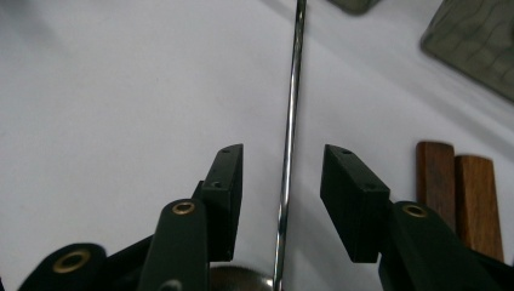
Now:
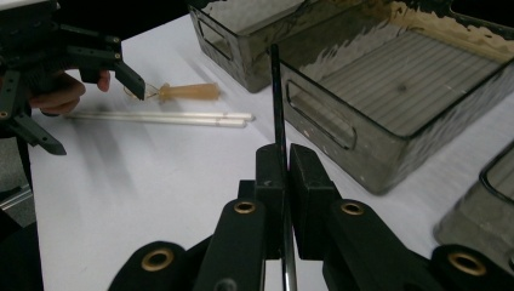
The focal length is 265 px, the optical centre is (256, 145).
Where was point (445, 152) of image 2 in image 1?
out of view
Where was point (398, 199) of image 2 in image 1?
[380, 17]
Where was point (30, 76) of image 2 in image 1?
out of view
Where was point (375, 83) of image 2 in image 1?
out of view
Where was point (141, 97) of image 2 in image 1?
out of view
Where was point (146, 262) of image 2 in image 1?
on the gripper
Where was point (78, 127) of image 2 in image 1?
out of view
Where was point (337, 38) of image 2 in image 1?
out of view
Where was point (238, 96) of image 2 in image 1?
out of view
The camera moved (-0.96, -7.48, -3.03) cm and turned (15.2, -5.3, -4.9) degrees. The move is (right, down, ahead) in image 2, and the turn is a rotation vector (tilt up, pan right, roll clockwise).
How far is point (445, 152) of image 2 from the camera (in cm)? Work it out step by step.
In image 1: out of view, so can't triangulate
Depth ≈ 23.7 cm
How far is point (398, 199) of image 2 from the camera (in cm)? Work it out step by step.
In image 1: (380, 17)
Lens distortion: small
With the camera's turn undone = (380, 17) rotated by (-15.2, 5.3, 4.9) degrees = (407, 103)
Disparity in y = 103 - 199 = -96 px
Pixels from centre = 103 - 145 = -42 px
Depth = (focal length · move down - pixels from centre · move ahead) / disparity = (265 · (-7.48) - (-42) · (-3.03)) / (-96) = (-1982.2 - 127.26) / (-96) = -2109.46 / (-96) = 22.0 cm
